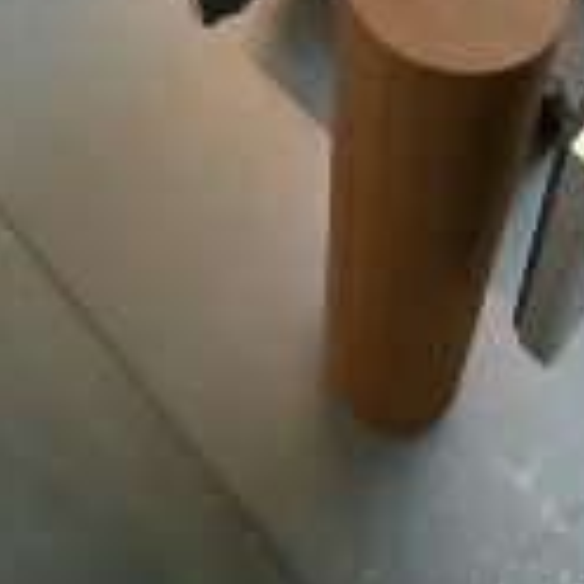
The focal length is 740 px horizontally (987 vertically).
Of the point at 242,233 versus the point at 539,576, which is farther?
the point at 242,233

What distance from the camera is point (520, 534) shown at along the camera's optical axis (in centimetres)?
18.6

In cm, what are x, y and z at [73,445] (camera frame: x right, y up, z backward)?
(-5.1, -2.7, -17.5)

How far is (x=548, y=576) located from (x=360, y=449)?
0.174 ft

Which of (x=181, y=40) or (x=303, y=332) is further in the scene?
(x=181, y=40)

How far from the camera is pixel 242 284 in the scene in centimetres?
21.8

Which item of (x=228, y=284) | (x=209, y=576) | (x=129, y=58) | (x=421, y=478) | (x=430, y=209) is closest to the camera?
(x=430, y=209)

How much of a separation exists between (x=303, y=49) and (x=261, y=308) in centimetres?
8.1

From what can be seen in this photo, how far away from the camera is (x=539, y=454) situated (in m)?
0.194

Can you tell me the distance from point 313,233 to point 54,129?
8.9cm

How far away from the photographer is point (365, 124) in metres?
0.132

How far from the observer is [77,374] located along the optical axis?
0.611ft

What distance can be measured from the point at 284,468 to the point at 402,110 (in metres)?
0.094

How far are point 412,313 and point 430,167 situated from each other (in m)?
0.037

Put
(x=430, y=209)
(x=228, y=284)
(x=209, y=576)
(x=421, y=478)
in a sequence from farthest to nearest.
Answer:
(x=228, y=284) > (x=421, y=478) > (x=209, y=576) > (x=430, y=209)

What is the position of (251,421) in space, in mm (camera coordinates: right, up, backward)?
(-11, -26, -200)

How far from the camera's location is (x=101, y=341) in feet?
0.690

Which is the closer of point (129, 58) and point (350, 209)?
point (350, 209)

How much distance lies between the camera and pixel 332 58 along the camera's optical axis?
25.5 centimetres

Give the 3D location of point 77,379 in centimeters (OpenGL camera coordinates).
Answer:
(-5.3, -1.6, -18.6)

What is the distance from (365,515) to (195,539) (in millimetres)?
45

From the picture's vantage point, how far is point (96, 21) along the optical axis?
0.263 metres

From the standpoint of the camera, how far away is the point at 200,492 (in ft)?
0.579
